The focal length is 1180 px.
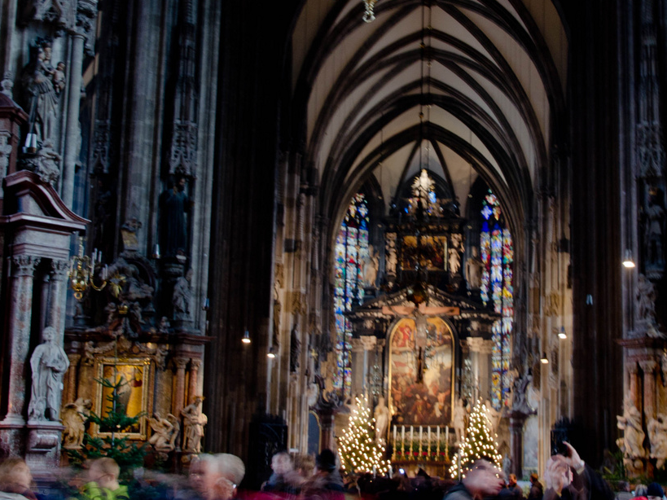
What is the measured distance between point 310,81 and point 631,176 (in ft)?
55.8

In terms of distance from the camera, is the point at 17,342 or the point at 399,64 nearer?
the point at 17,342

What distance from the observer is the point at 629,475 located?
19.4 m

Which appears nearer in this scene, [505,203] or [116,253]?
[116,253]

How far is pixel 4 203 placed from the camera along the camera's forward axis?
12335mm

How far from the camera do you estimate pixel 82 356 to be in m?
18.6

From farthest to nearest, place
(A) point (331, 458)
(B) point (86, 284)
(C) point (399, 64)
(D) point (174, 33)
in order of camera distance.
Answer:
1. (C) point (399, 64)
2. (D) point (174, 33)
3. (B) point (86, 284)
4. (A) point (331, 458)

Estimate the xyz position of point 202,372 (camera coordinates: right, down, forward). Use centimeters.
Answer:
(-225, 210, 2054)

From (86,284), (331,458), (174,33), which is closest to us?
(331,458)

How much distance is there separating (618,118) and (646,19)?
381 centimetres

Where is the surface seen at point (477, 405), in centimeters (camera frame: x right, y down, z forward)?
(648, 696, 5327)

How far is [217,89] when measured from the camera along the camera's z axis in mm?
23412

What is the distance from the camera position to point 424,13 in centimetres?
4206

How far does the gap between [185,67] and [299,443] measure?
72.0ft

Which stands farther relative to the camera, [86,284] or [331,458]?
[86,284]

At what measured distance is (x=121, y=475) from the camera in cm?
1321

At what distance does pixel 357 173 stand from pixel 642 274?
34424 millimetres

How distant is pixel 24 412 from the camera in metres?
12.1

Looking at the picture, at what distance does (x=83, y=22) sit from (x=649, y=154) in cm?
1079

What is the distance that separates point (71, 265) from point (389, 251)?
1581 inches

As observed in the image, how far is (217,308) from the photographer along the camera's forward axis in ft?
77.5

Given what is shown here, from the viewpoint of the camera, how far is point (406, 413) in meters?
54.1

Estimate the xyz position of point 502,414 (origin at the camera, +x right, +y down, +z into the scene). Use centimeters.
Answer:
(723, 702, 5055)
